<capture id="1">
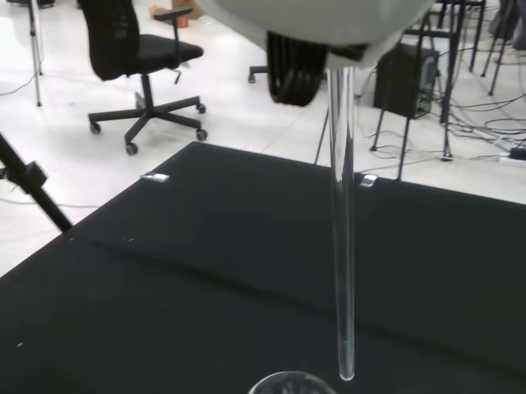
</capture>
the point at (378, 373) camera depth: 492mm.
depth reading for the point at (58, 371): 498mm.
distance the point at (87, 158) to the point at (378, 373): 2249mm.
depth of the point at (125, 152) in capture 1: 2525mm.
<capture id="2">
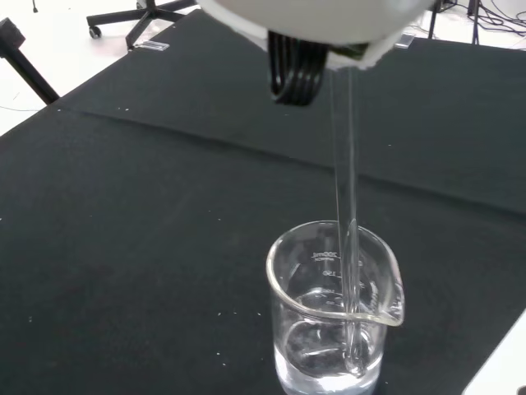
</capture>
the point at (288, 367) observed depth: 290mm.
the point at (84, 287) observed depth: 384mm.
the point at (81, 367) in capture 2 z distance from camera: 332mm.
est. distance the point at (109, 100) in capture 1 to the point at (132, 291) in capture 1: 2777mm.
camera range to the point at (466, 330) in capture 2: 342mm.
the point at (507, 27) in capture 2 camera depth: 2438mm.
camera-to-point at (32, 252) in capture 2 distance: 415mm.
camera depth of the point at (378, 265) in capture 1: 631mm.
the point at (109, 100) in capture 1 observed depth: 3148mm.
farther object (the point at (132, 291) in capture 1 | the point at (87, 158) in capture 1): The point at (87, 158) in capture 1.
